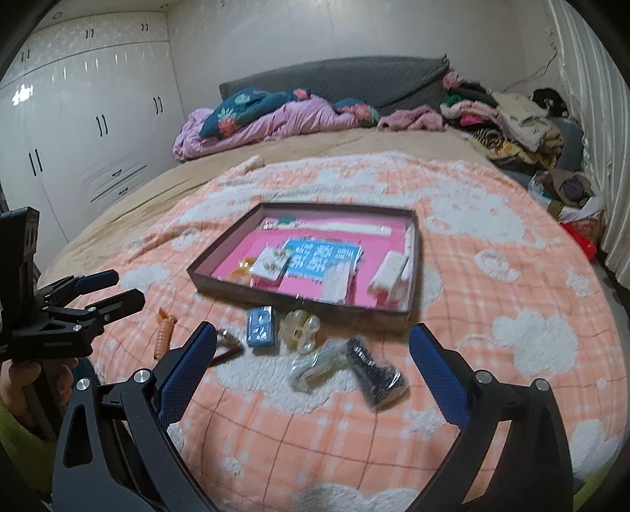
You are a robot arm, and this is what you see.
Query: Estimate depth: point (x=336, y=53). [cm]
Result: 159.0 centimetres
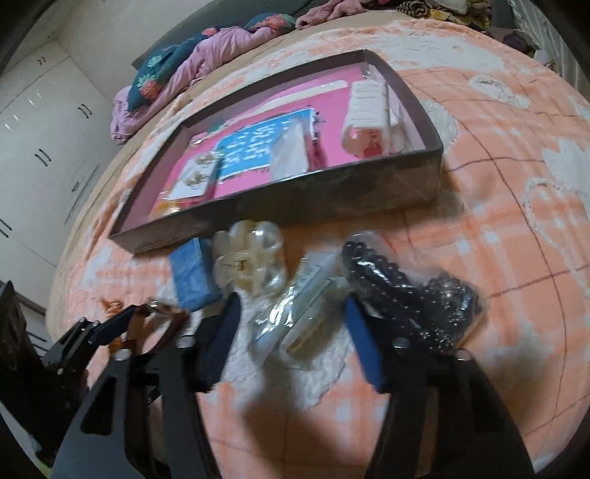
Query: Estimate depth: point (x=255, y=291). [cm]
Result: 12.8 centimetres
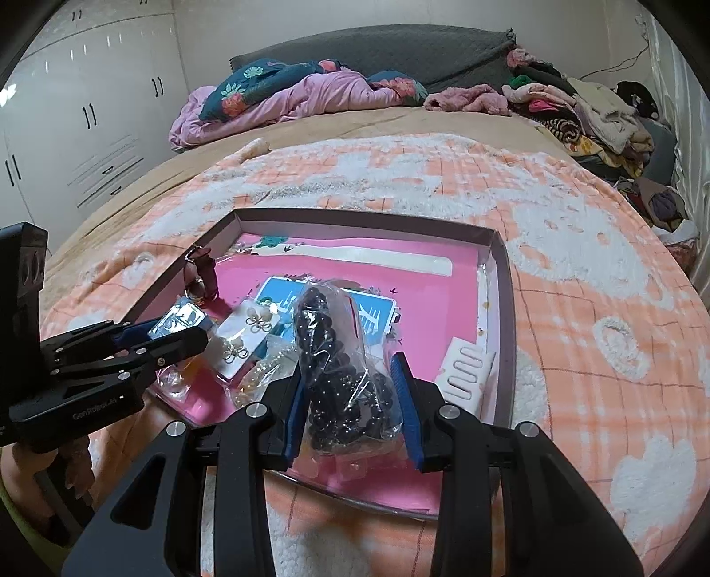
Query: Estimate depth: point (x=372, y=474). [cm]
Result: 12.7 centimetres
